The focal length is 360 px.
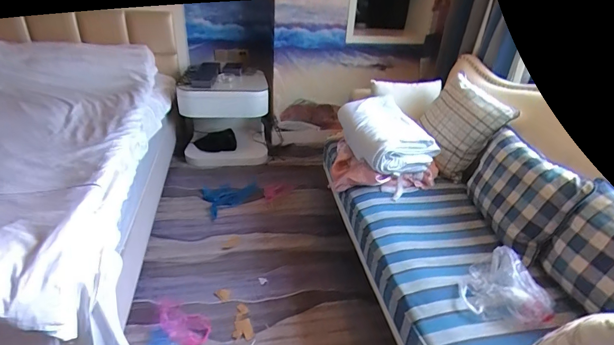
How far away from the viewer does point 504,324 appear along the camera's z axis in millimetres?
1022

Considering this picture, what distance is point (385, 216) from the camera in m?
1.443

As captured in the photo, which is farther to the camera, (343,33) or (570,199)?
(343,33)

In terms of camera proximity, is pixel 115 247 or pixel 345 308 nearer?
pixel 115 247

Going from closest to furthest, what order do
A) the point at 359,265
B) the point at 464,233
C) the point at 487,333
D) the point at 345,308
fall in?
the point at 487,333 < the point at 464,233 < the point at 345,308 < the point at 359,265

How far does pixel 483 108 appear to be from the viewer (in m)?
1.514

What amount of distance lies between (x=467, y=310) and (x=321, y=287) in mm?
700

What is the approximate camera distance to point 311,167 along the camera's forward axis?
2369mm

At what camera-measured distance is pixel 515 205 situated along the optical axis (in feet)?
4.161

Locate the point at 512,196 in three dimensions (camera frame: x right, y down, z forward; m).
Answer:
(0.732, 0.084, 1.296)

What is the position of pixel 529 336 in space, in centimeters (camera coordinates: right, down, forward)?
(61.7, 45.6, 100.6)

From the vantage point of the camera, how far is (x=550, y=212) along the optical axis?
1.160 metres

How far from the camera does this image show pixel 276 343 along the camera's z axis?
1.377m

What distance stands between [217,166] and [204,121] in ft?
1.090

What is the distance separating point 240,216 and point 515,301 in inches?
54.81

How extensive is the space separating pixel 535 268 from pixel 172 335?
1.316 meters

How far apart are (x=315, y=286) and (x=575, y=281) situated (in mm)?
948

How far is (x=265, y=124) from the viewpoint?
2626 millimetres

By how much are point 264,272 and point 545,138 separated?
1289 mm

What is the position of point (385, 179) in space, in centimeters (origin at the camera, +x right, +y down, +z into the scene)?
(33.7, 2.8, 155.6)

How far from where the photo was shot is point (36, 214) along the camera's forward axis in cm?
105.5

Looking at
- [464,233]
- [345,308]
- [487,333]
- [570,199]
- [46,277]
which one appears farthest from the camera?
[345,308]

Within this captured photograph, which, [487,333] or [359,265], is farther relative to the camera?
[359,265]
